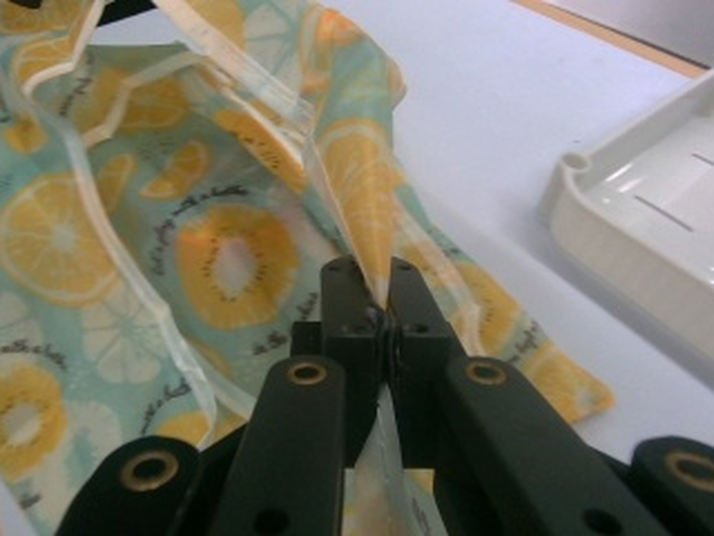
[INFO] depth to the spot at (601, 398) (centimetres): 20.7
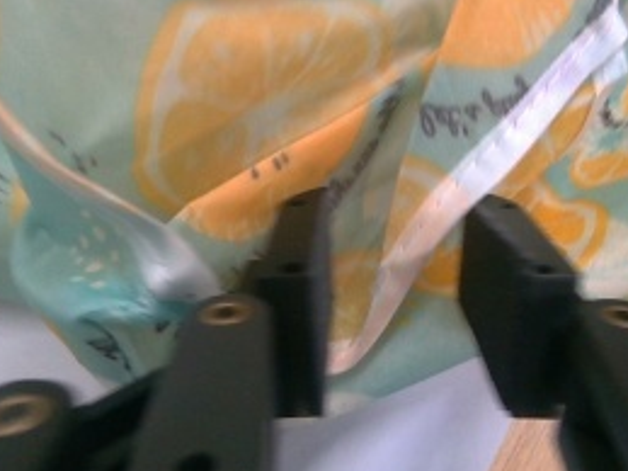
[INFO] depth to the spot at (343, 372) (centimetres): 11.3
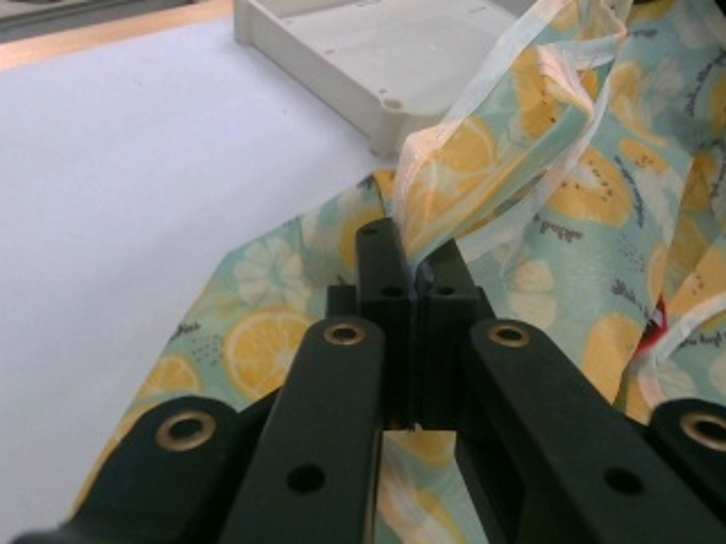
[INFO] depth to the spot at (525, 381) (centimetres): 6.7
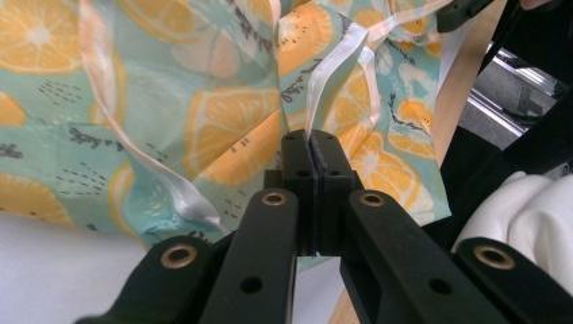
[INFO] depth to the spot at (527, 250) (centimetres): 24.1
